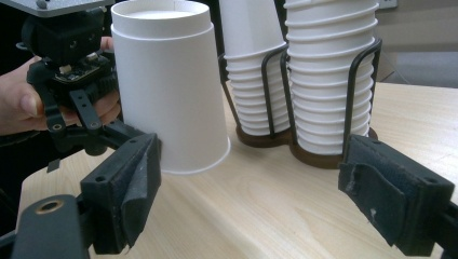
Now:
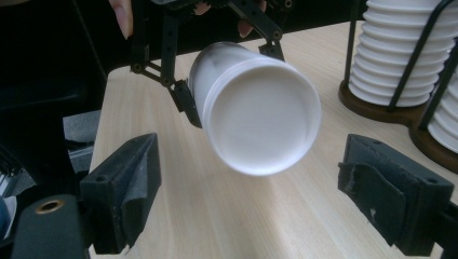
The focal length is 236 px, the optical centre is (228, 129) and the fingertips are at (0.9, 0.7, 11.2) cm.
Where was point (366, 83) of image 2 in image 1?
[250, 122]
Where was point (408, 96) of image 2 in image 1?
[279, 123]
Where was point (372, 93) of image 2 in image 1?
[256, 128]
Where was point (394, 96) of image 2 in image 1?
[270, 126]
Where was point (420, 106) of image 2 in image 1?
[289, 128]
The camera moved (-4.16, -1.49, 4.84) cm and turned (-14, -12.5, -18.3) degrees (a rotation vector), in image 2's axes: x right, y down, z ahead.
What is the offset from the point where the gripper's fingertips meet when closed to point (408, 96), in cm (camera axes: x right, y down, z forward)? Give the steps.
Same point in image 1: (279, 123)
Lens distortion: small
With the camera's turn undone = (279, 123) rotated by (14, 12.5, 18.3) degrees = (347, 89)
Disparity in x = 347 − 408 = -61 px
Pixels from centre = 347 − 228 = 119 px
Depth = (focal length × move right − pixels from centre × move ahead) ÷ disparity = (236 × (-4.16) − 119 × 4.84) ÷ (-61) = (-981.76 − 575.96) ÷ (-61) = -1557.72 ÷ (-61) = 25.5 cm
Right of the camera ≈ 19.7 cm
Down from the camera ≈ -3.6 cm
From the fingertips = (right, down, depth) − fingertips = (19.7, -3.6, 25.5) − (0.9, 0.7, 11.2) = (18.8, -4.3, 14.3) cm
Between the fingers? no
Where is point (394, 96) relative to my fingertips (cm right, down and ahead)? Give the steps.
Same point in image 1: (270, 126)
Lens distortion: small
With the camera's turn undone = (270, 126) rotated by (14, 12.5, 18.3) degrees = (336, 89)
Disparity in x = 336 − 394 = -58 px
Pixels from centre = 336 − 228 = 108 px
Depth = (focal length × move right − pixels from centre × move ahead) ÷ disparity = (236 × (-4.16) − 108 × 4.84) ÷ (-58) = (-981.76 − 522.72) ÷ (-58) = -1504.48 ÷ (-58) = 25.9 cm
Right of the camera ≈ 18.5 cm
Down from the camera ≈ -3.7 cm
From the fingertips = (right, down, depth) − fingertips = (18.5, -3.7, 25.9) − (0.9, 0.7, 11.2) = (17.6, -4.4, 14.7) cm
Between the fingers? no
